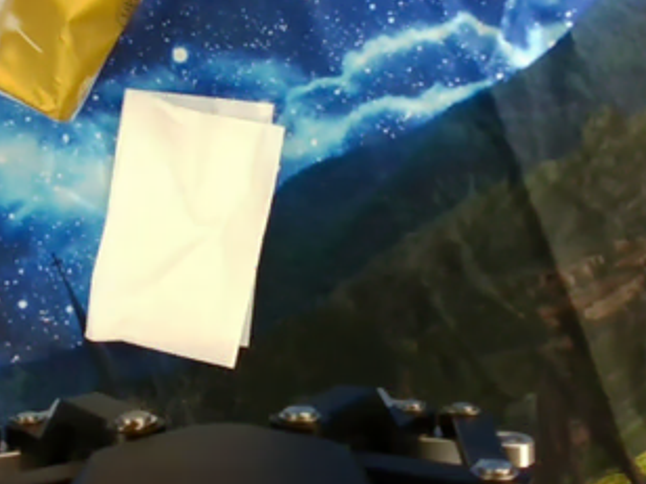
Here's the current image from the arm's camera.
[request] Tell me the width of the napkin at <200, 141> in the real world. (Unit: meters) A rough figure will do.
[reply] 0.08 meters
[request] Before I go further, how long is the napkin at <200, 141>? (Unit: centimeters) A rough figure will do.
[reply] 13 centimeters
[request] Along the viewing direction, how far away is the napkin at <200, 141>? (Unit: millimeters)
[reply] 493 millimeters
